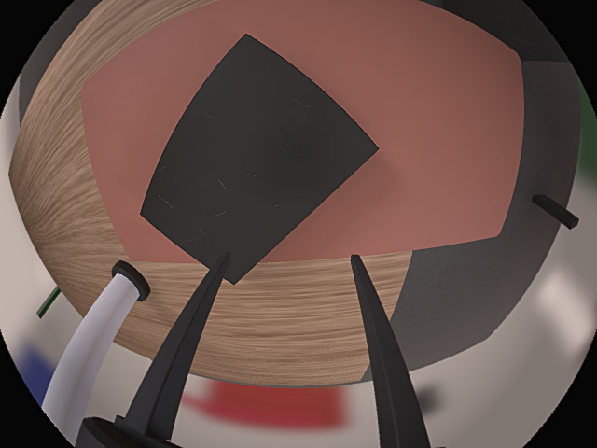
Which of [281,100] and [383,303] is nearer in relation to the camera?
[281,100]

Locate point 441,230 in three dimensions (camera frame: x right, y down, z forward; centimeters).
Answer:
(18.3, 0.8, 20.6)

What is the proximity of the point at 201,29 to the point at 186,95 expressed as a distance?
72 millimetres

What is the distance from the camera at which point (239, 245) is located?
0.185 metres

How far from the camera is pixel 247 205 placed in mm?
164

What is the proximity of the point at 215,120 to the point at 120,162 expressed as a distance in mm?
163

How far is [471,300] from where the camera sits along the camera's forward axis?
1698 millimetres

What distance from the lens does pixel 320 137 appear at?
0.136 metres

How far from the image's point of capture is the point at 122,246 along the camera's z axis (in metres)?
0.233

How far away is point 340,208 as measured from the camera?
195 millimetres

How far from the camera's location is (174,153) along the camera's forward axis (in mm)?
140

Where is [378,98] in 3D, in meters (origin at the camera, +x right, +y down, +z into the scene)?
(0.071, -0.111, 0.140)

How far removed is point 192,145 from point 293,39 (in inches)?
4.96

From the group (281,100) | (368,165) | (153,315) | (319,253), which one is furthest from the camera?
(153,315)

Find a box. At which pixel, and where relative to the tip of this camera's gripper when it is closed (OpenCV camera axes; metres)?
[251, 160], offset (-0.031, -0.070, 0.027)

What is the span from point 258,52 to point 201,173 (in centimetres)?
10.8

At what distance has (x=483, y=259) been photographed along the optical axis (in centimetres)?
136.1

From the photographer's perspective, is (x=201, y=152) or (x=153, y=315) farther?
(x=153, y=315)
